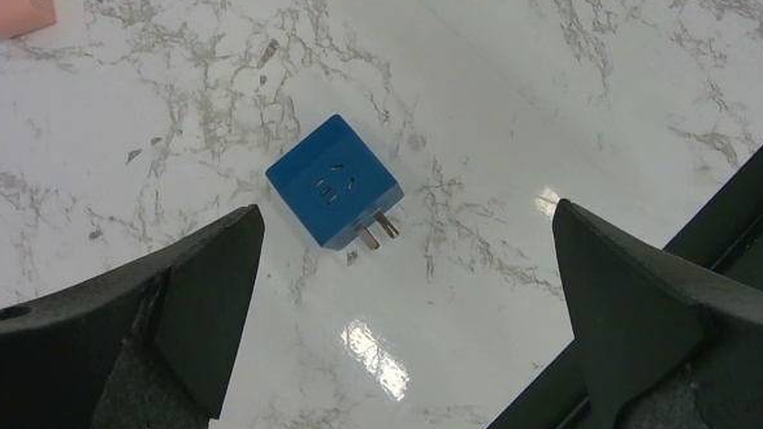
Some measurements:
How far to go forward till I'm level with the plug at pixel (334, 185) (millimetres)? No need to be exact. Leave out the unit.
Answer: 98
Would the gripper still be short of the pink block at pixel (17, 3) after advancing 400 mm in the direction it points? Answer yes or no.
Answer: No.
Estimate how far the plug at pixel (334, 185) sits to the left or right of the gripper tips. [millimetres] No need to be exact. Leave out the unit. Use signs: + is left.
Answer: 44
I'm aiming for the pink block at pixel (17, 3): left or right from here?
Answer: left
